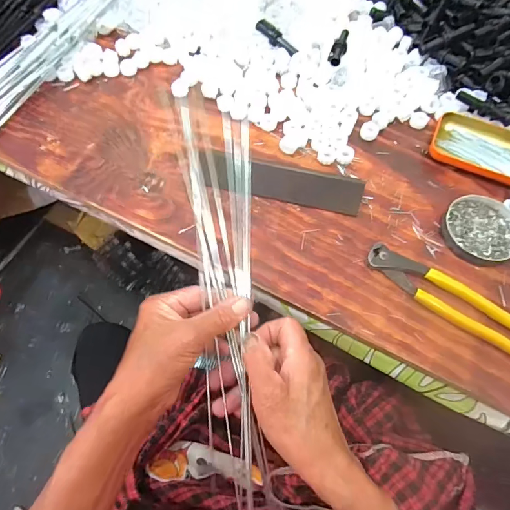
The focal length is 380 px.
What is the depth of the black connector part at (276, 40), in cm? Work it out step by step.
Edge pixels: (258, 21), (293, 55)
Real size ≈ 6.7 cm
Size in pixels = √((293 - 258)² + (55 - 21)²) = 49 px
Distance from the camera = focal length × real size / size in pixels = 380 × 6.7 / 49 = 52.0 cm
